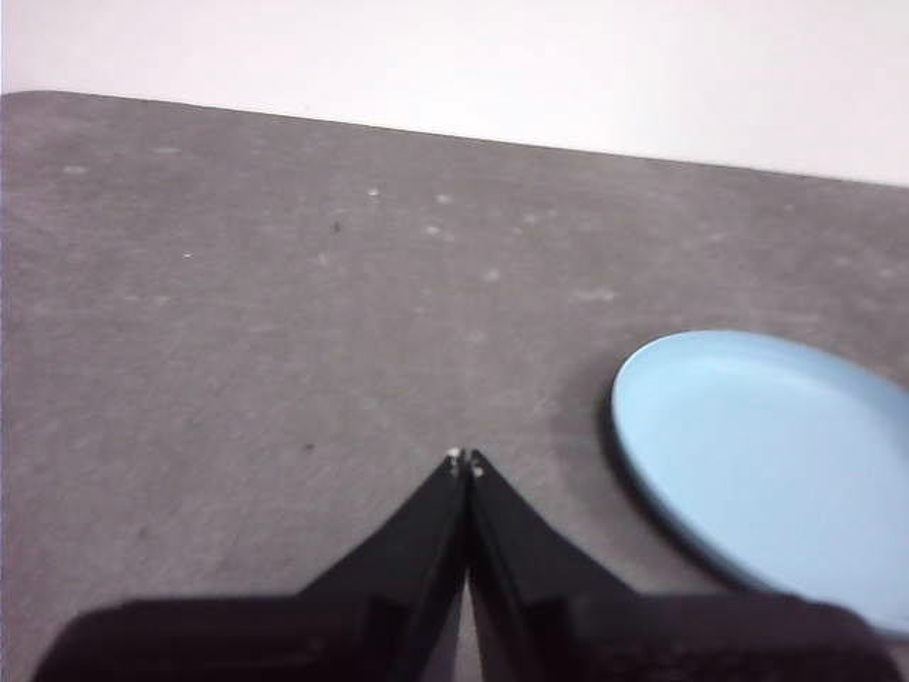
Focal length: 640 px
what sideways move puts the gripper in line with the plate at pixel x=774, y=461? Right by 16.6 cm
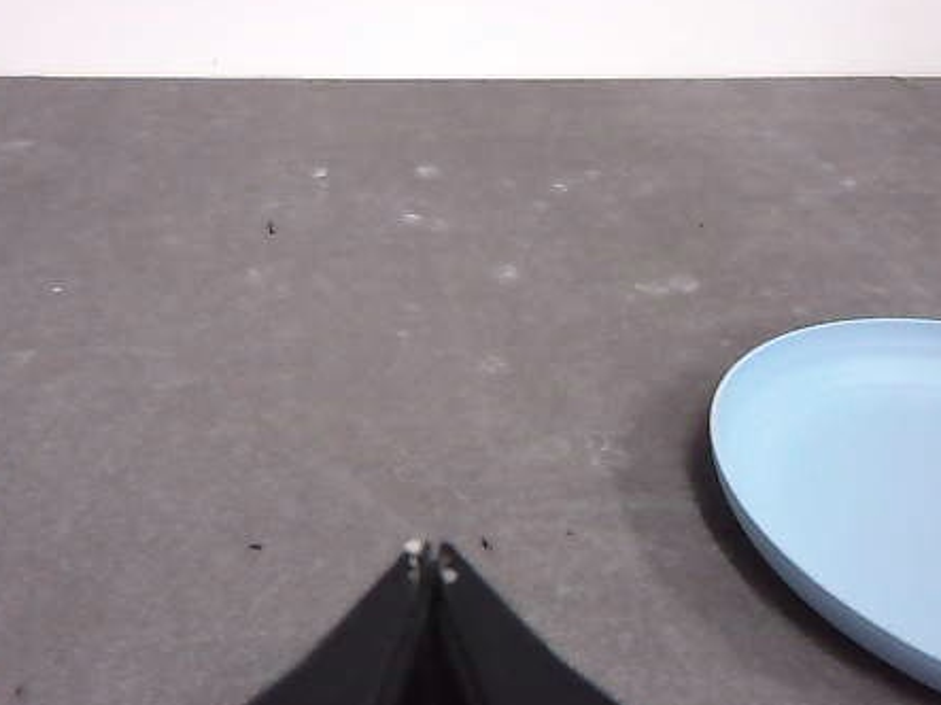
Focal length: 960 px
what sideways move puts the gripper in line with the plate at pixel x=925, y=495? Right by 17.1 cm
